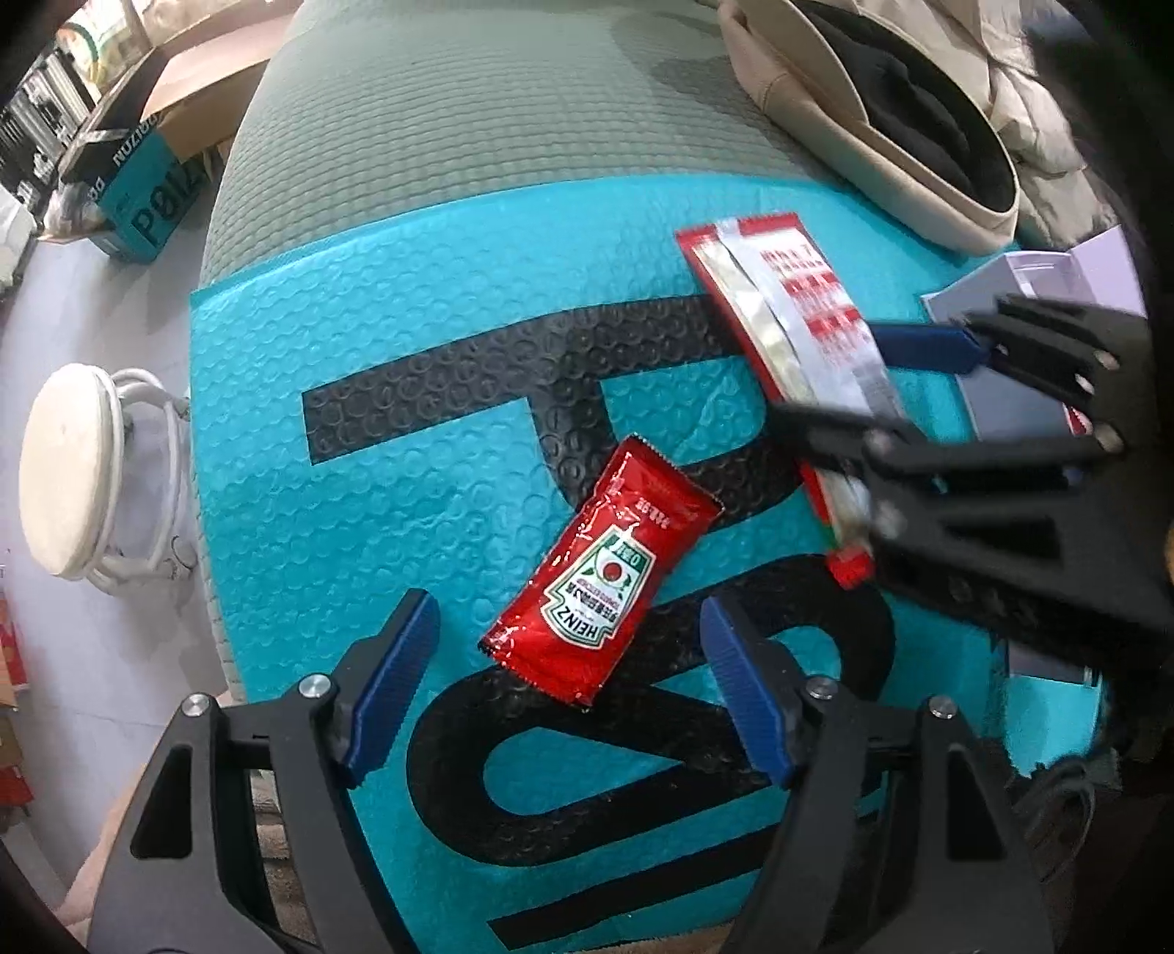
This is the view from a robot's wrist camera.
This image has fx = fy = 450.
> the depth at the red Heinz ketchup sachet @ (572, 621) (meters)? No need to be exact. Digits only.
0.12
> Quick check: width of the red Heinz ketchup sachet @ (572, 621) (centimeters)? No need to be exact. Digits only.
3
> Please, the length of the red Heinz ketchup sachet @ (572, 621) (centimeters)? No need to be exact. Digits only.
7
